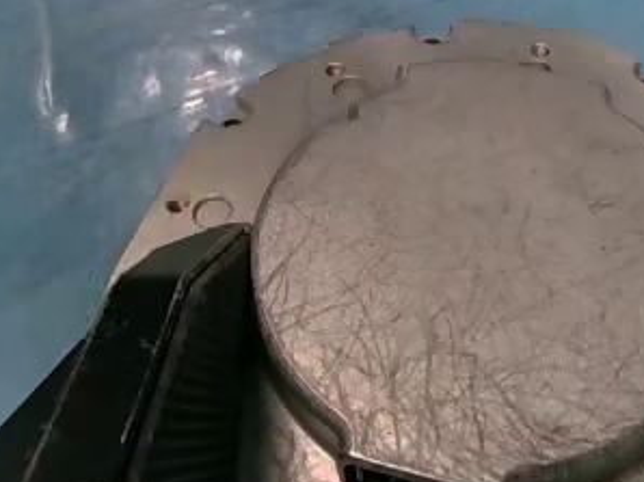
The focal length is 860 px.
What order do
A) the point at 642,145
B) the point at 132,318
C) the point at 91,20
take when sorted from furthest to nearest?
the point at 91,20 > the point at 642,145 > the point at 132,318

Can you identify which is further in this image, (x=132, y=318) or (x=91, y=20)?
(x=91, y=20)

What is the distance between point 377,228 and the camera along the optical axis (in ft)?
0.323

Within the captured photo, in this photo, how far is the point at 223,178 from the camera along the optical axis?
4.40 inches

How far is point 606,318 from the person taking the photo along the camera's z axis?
90 millimetres

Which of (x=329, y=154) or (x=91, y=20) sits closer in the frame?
(x=329, y=154)

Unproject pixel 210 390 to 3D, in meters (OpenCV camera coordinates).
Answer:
(-0.011, 0.014, 0.084)

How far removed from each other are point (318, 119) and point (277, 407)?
41 mm

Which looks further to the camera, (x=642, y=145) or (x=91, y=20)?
(x=91, y=20)

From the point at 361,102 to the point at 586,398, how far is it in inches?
1.88

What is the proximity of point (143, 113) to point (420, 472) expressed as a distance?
132 mm

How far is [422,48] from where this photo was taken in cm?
12.6

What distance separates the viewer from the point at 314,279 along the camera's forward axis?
9.5cm

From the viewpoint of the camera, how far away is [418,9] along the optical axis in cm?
20.5

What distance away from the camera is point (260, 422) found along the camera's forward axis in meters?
0.093

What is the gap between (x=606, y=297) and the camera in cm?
9.1

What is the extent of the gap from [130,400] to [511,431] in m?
0.036

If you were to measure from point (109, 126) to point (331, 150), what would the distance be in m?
0.100

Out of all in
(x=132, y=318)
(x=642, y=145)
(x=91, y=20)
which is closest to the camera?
(x=132, y=318)

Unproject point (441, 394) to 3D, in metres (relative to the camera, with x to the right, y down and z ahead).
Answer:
(0.012, 0.015, 0.086)

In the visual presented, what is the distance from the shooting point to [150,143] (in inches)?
7.35

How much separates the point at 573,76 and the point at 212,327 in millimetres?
64

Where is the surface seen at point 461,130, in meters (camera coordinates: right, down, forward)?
(0.017, -0.014, 0.106)
